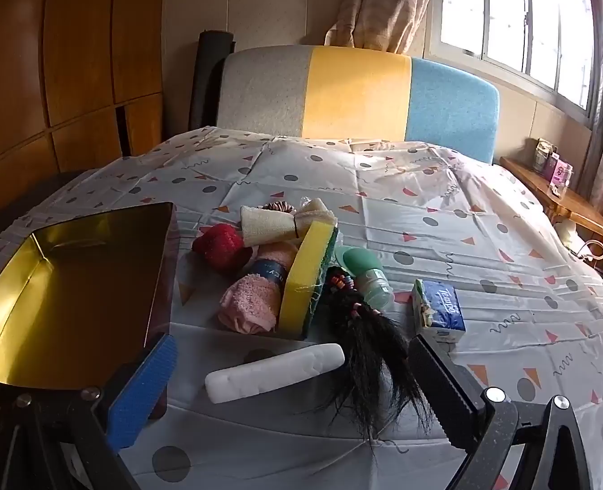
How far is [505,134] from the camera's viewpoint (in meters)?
1.024

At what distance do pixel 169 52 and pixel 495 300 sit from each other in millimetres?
1739

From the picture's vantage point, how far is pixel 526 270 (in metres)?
0.369

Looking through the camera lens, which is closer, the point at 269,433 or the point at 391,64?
the point at 269,433

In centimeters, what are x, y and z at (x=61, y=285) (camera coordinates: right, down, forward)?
(-33.3, 5.4, 27.4)

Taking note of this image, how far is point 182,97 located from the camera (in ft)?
4.215

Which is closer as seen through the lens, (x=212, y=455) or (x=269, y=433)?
(x=212, y=455)

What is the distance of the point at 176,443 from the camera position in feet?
0.508

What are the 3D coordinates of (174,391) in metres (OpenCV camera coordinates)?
(-0.107, 0.123, 0.192)

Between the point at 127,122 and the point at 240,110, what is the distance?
588 mm

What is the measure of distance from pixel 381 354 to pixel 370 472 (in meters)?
0.097

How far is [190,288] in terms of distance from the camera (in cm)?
29.7

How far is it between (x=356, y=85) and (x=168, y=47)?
1.099 metres

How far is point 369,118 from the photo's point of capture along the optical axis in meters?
0.920

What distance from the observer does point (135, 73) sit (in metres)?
1.012

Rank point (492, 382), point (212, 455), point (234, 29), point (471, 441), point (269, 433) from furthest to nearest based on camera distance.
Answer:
point (234, 29) → point (492, 382) → point (269, 433) → point (212, 455) → point (471, 441)

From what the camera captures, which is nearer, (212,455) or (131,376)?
(131,376)

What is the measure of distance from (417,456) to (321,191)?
45.8cm

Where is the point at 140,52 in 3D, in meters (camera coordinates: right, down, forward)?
(-0.815, -1.002, 0.983)

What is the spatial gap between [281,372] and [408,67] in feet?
3.527

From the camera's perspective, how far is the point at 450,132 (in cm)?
86.2

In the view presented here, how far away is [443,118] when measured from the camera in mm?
851

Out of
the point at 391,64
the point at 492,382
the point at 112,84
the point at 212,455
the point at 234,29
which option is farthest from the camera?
the point at 234,29
